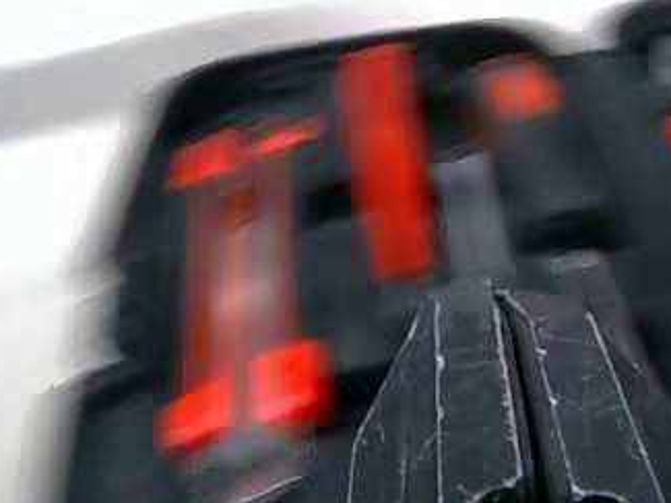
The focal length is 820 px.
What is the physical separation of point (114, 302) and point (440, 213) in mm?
88

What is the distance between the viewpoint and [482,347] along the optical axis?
77 mm

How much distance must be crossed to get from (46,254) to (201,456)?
121mm

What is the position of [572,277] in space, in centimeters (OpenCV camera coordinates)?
(5.7, 0.6, 19.4)

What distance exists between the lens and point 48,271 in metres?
0.264

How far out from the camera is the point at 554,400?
0.069 metres

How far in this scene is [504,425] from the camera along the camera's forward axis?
6.7 centimetres

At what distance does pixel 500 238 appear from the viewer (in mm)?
214

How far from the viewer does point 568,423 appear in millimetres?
66

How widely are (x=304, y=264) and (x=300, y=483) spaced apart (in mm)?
67

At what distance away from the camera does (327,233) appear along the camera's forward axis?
0.228 metres

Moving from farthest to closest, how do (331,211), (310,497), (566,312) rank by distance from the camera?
(331,211), (310,497), (566,312)

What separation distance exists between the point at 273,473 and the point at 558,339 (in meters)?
0.105

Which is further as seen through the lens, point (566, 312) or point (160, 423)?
point (160, 423)

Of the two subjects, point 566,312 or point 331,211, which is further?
point 331,211

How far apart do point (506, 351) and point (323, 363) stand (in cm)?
11.3

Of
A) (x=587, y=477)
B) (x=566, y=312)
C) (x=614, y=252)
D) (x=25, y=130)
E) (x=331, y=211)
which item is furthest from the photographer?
(x=25, y=130)

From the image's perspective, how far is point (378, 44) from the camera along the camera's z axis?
28.7cm

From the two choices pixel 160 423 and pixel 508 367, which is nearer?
pixel 508 367

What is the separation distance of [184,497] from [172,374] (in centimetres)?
3.4

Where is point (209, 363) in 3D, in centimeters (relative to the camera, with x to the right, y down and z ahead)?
(-2.9, 2.6, 19.4)

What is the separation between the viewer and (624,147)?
0.734ft

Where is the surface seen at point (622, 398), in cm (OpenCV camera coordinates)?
(2.5, 1.3, 6.9)
